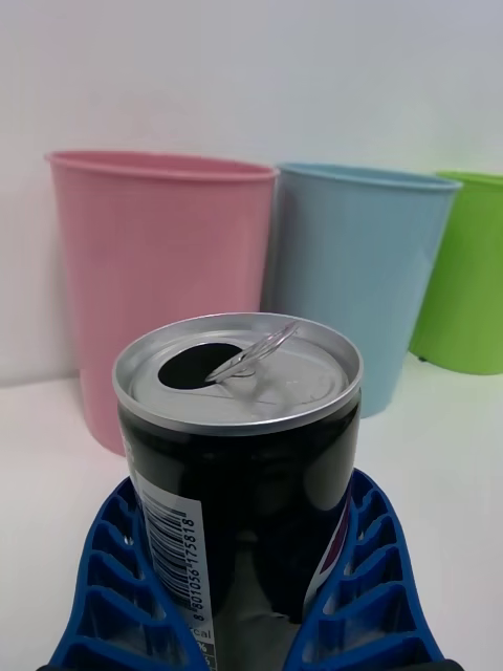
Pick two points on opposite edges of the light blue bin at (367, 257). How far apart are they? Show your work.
True size ≈ 14.2 cm
Opposite edges: (272, 254), (421, 302)
Size in the image = sqrt((421 - 272)^2 + (302 - 254)^2) = 157 px
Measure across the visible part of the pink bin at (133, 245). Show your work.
True size ≈ 14.4 cm
Opposite edges: (70, 305), (262, 277)
Size in the image = sqrt((262 - 70)^2 + (305 - 277)^2) = 194 px
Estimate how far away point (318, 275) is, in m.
0.351
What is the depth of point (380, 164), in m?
0.485
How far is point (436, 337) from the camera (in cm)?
51.4
